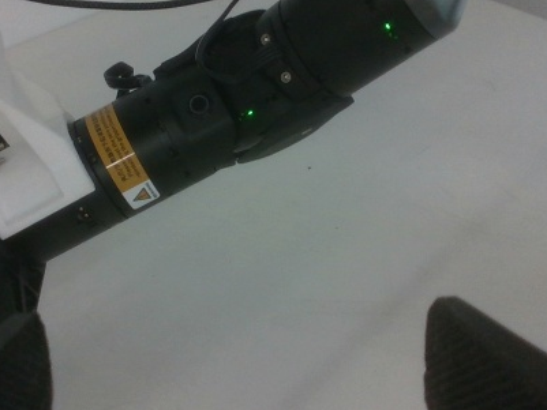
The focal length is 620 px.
The range from the camera to pixel column 0, row 206 is 0.271 meters.
The range from the camera to pixel column 4, row 346 is 0.097 meters.
The range from the camera to pixel column 173, row 316 is 0.396 meters.
The range from the camera to pixel column 30, row 286 is 0.287 meters.
The range from the camera to pixel column 265, row 346 is 0.382 meters.
